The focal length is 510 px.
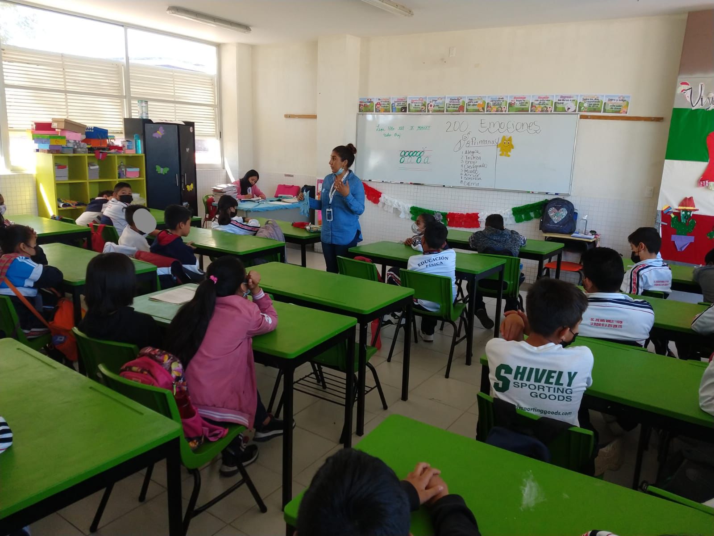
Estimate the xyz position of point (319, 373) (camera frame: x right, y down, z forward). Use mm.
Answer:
(-235, 657, 3201)

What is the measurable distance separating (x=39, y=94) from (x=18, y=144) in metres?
0.67

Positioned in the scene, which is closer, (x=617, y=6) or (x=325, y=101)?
(x=617, y=6)

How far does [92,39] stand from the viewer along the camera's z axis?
661 centimetres

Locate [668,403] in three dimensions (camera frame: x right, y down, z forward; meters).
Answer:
(1.03, 0.45, 1.70)

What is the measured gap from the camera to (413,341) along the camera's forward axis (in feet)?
13.8

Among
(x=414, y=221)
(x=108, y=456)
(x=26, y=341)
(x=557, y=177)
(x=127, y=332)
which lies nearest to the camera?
(x=108, y=456)

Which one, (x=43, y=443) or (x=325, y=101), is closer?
(x=43, y=443)

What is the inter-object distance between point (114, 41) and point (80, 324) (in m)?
6.13

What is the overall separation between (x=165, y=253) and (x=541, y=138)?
4435 millimetres

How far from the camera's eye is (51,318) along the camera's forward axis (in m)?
2.95

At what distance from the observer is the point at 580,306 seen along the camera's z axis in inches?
71.3

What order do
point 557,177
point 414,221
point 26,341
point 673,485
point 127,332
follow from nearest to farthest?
point 673,485 < point 127,332 < point 26,341 < point 557,177 < point 414,221

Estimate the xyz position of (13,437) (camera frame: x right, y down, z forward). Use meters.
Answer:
(-0.87, 0.43, 1.30)

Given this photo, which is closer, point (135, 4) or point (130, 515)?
point (130, 515)

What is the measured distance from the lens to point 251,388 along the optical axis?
2129mm

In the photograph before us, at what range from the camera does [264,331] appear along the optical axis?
2131 mm

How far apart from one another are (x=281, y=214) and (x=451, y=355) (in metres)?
4.40

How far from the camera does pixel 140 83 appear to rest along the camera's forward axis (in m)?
7.18

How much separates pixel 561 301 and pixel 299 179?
6.58 metres

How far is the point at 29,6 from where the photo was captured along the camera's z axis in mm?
5914

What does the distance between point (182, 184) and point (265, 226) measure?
10.8 ft

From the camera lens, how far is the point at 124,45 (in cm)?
692
